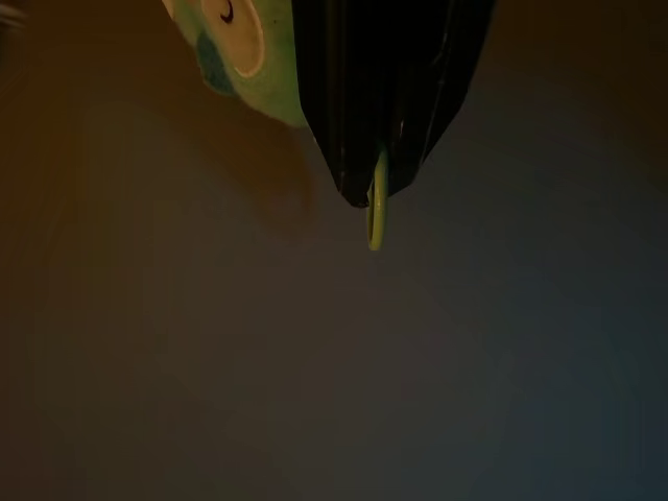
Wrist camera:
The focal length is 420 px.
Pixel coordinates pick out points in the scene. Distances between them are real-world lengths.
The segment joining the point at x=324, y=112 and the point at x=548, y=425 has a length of 15.5 centimeters.
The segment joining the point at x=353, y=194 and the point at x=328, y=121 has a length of 2.3 centimeters.
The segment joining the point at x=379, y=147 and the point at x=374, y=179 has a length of 1.0 centimeters.
